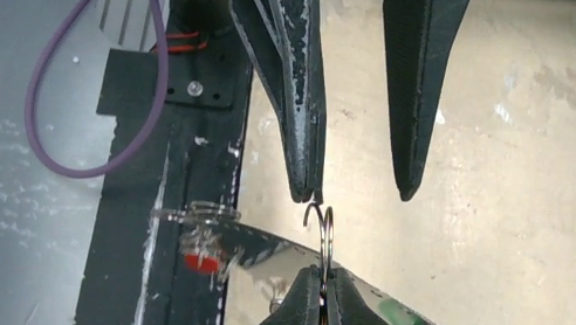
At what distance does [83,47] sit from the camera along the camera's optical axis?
18.72 inches

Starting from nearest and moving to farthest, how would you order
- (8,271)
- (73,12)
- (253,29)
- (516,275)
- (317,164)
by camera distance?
1. (317,164)
2. (253,29)
3. (8,271)
4. (516,275)
5. (73,12)

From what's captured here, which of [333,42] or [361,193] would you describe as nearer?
[361,193]

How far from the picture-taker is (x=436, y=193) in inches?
18.00

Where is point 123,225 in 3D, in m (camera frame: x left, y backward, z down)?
(0.133, -0.426, 0.051)

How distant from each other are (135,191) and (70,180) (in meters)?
0.053

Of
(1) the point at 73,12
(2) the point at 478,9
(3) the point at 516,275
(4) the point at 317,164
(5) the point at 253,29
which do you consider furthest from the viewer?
(2) the point at 478,9

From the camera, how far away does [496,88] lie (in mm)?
497

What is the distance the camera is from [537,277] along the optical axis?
437 millimetres

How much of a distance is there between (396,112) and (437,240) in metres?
0.330

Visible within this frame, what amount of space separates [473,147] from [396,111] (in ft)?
1.196

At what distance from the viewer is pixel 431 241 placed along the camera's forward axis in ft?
1.451

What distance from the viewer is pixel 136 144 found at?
1.304 feet

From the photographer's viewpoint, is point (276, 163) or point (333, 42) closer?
point (276, 163)

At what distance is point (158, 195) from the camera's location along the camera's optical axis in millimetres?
436

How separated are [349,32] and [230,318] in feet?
0.965

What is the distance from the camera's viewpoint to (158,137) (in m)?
0.453

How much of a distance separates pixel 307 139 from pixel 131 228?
0.328 meters

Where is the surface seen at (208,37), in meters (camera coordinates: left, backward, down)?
(0.072, -0.479, -0.115)

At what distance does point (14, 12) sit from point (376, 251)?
0.391 meters

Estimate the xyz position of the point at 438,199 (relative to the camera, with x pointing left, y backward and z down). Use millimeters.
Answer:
(-138, -455, 34)

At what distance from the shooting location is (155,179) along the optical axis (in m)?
0.441

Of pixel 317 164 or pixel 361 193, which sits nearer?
pixel 317 164
